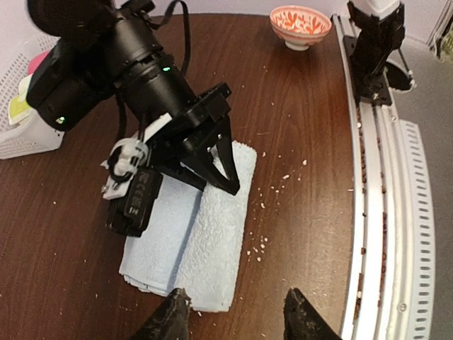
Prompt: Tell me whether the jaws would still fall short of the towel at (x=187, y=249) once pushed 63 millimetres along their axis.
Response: yes

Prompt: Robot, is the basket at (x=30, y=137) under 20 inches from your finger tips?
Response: yes

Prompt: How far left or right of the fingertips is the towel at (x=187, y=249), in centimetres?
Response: It's 4.3 centimetres left.

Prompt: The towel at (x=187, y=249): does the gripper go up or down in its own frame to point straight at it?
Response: Shift down.

